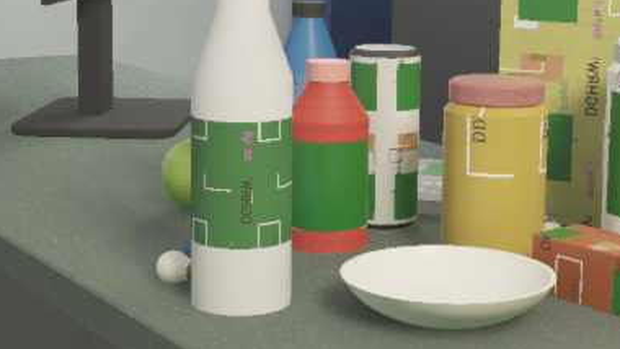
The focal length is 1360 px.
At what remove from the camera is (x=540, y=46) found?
1015mm

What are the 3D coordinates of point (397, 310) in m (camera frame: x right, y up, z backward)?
(0.049, -0.076, -0.762)

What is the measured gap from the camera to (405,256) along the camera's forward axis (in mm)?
860

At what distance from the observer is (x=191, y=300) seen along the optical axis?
83.6 cm

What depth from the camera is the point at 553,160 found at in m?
1.027

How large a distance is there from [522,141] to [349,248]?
5.93 inches

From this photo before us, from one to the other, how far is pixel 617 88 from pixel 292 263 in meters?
0.246

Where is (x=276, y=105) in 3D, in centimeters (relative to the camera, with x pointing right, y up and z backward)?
(-1.9, 4.0, -79.2)

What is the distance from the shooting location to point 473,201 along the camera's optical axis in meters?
0.892

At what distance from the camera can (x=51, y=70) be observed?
191.6 centimetres

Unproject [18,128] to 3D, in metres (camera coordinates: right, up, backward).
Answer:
(-0.294, 0.047, -1.398)

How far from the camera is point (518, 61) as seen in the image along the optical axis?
1025mm

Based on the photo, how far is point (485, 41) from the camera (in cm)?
238.2

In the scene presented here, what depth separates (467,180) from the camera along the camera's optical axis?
89.2 centimetres
